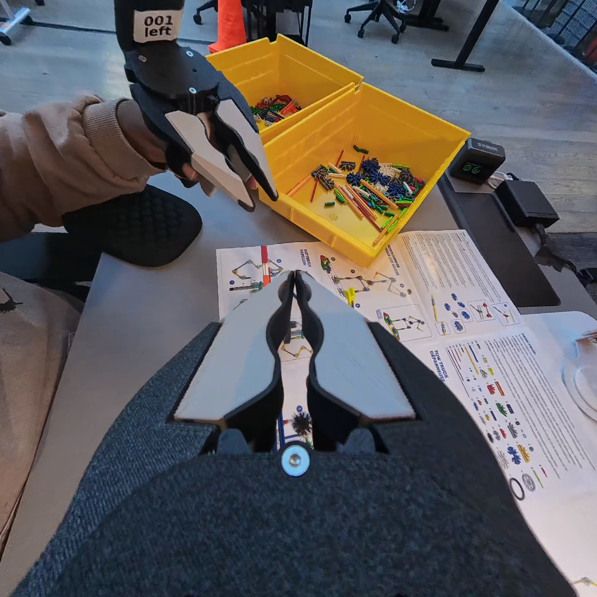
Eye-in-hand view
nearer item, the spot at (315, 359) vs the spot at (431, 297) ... the spot at (315, 359)
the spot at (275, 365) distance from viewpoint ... 0.078 m
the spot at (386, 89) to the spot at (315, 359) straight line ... 2.824 m
